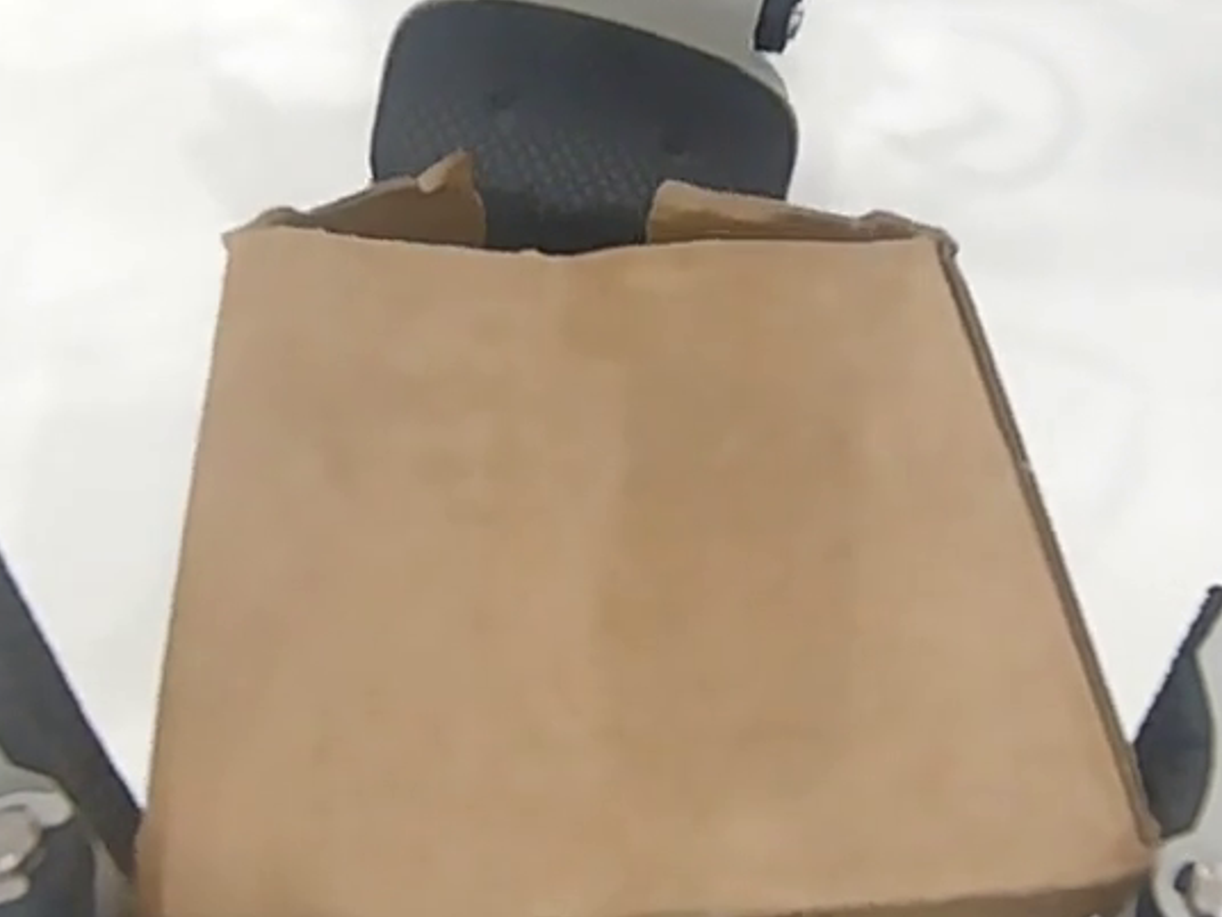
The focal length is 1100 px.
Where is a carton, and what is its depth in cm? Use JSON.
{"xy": [600, 416], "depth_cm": 10.6}
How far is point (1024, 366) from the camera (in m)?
0.230
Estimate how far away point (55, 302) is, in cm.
22.1
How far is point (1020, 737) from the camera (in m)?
0.090
